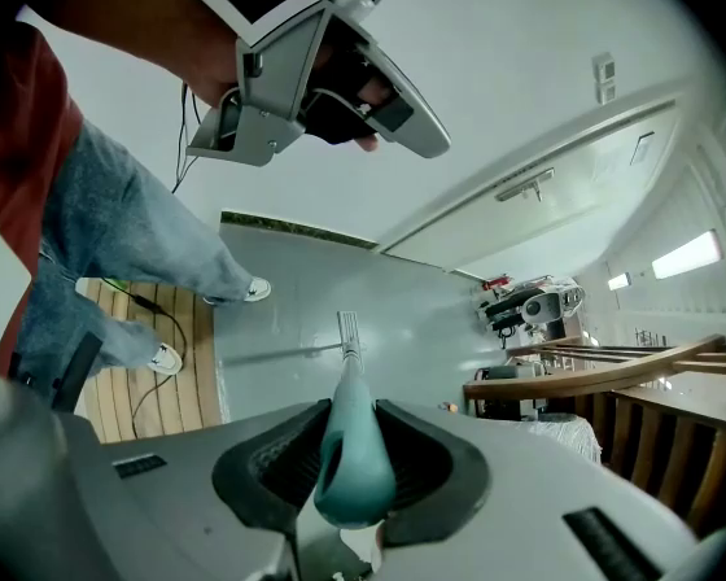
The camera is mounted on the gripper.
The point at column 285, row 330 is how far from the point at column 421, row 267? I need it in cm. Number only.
162.9
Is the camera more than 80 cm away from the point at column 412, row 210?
Yes.
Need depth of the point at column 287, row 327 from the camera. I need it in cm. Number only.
104.8
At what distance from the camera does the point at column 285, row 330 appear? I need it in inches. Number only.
40.9
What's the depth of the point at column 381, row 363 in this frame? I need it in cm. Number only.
138.6
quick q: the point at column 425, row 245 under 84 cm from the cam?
No.
